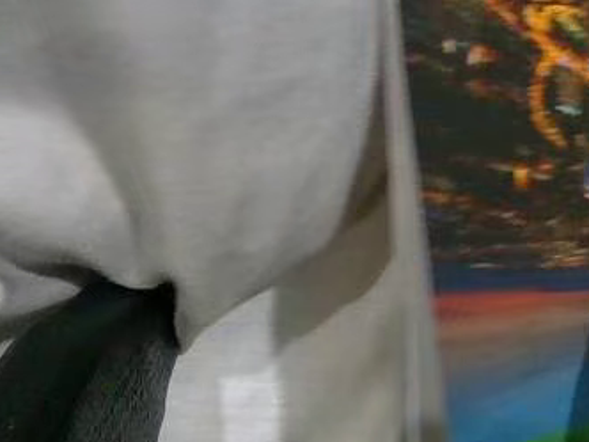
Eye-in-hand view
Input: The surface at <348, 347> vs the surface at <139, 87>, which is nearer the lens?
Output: the surface at <139, 87>
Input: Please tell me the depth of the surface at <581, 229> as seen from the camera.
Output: 10.5 cm
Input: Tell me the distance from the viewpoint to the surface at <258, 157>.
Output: 8.2 cm
